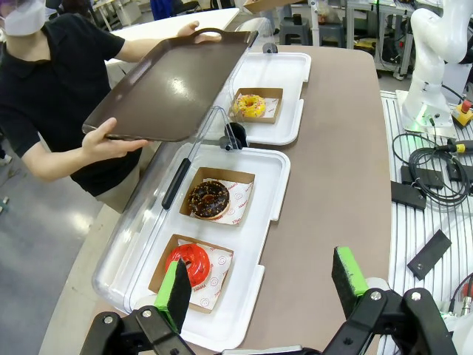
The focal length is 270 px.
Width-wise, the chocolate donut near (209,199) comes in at 8.9 cm.
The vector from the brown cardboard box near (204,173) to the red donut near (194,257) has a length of 21.6 cm.
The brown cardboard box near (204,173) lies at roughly 64.3 cm from the camera.
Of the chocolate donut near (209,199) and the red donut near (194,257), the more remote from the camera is the chocolate donut.
